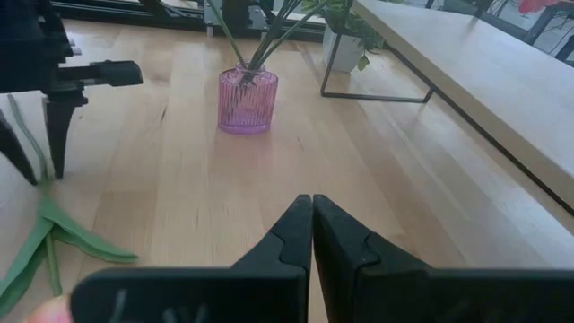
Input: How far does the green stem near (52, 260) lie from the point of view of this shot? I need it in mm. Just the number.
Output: 208
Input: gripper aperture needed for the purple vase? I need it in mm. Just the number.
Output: 58
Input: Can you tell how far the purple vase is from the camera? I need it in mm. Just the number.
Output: 300
